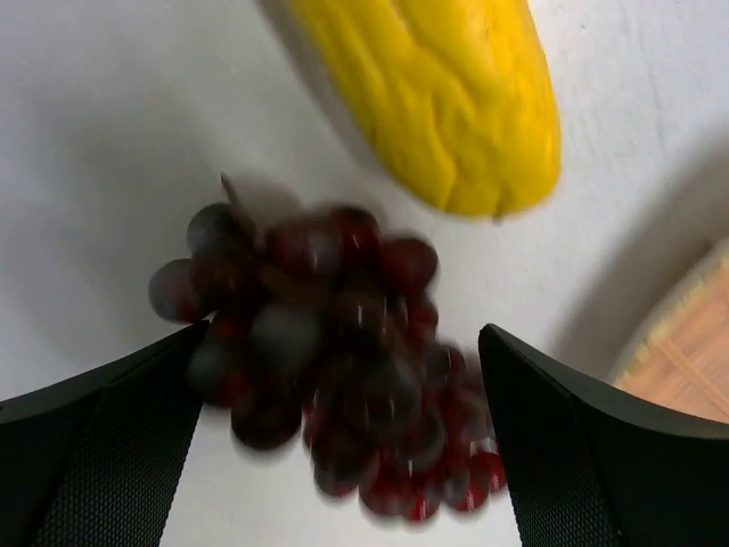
Depth of the lemon at <444, 103> from the viewer (cm)?
Answer:
8.2 cm
Find the difference in distance from the camera, pixel <448, 336> versus pixel <109, 163>. [cm]
Answer:
6.4 cm
Where along the depth axis is pixel <351, 92>, counting from the camera (cm)?
Answer:
8.9 cm
I wonder if pixel <35, 280> is further away from the camera than pixel <67, 416>. Reply YES or NO.
Answer:
YES
From where this photo was taken, how far away is pixel <369, 225> (cm)?
Answer:
11.8 cm
